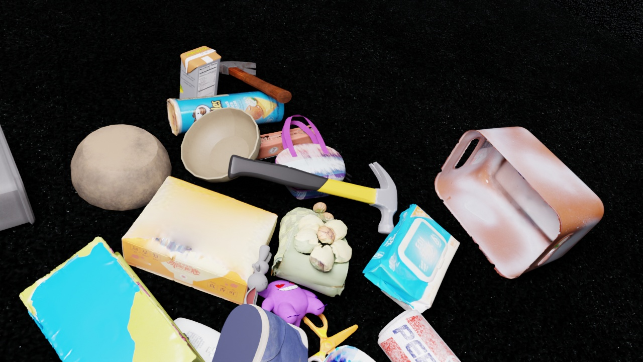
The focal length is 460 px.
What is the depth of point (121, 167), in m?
0.753
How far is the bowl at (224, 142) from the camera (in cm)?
85.9
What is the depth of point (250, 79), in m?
0.972
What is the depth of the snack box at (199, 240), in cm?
71.9
